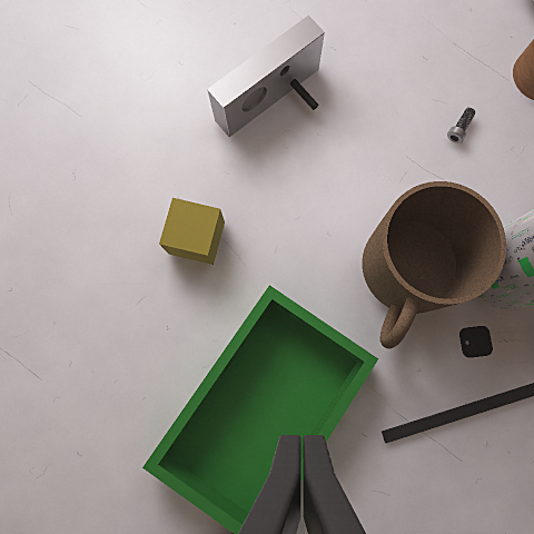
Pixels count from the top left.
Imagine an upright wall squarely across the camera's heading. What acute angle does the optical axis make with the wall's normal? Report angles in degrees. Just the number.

79

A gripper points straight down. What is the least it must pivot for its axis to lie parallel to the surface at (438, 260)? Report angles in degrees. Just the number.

90

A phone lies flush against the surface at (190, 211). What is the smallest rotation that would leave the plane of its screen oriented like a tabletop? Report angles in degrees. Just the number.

0

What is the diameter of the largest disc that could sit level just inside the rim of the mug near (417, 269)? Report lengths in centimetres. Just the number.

7.9

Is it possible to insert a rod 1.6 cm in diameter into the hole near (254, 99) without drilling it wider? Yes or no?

yes

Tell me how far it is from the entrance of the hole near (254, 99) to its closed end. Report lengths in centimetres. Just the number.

0.4

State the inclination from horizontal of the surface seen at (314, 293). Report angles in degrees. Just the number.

0

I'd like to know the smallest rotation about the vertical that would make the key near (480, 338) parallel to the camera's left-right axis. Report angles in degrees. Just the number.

6

